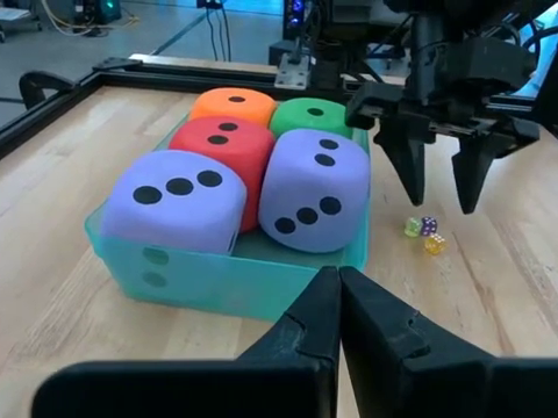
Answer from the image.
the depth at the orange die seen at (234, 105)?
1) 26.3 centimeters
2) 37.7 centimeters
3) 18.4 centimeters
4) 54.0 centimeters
2
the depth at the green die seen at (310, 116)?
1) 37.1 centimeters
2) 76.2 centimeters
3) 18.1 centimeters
1
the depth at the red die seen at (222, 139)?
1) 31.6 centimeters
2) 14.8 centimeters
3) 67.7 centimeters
1
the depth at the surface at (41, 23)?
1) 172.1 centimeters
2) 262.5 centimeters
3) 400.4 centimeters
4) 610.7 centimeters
3
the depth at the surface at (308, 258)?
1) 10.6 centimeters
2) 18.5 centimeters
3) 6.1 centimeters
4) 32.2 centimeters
4
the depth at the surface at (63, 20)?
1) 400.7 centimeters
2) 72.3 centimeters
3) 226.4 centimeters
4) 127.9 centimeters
1
